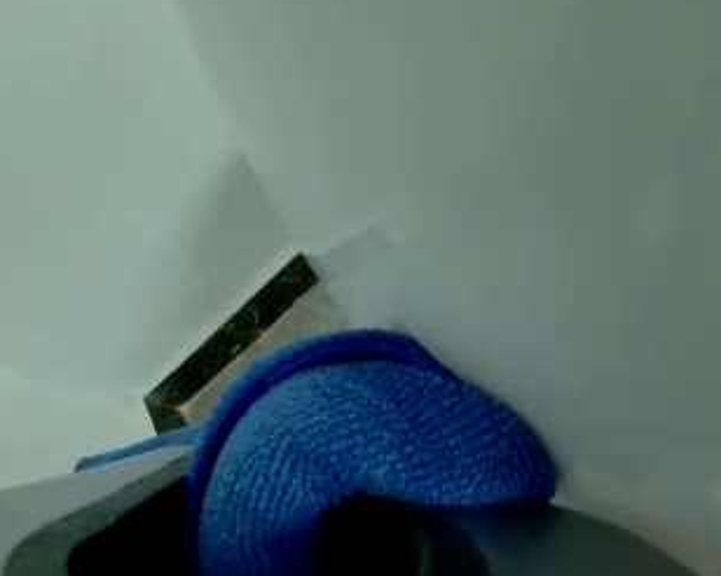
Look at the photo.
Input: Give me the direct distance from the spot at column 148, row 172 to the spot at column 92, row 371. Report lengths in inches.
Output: 12.4 in
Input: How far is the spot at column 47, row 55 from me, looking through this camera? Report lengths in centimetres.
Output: 18.9 cm
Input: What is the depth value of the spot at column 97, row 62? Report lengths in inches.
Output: 8.8 in
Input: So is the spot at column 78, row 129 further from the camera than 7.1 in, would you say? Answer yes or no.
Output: yes
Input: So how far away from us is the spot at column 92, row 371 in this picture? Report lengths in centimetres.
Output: 41.2 cm
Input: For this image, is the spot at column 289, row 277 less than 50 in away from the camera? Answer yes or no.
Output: yes
